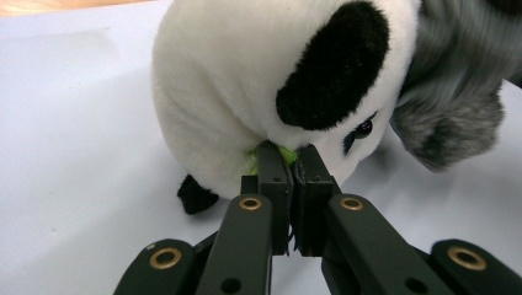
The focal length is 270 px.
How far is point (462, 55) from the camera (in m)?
0.15
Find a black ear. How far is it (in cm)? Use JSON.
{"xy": [198, 198], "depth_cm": 15.7}
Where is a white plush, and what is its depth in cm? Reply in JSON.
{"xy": [230, 42], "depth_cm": 10.2}
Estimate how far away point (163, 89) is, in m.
0.10
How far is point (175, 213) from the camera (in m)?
0.15
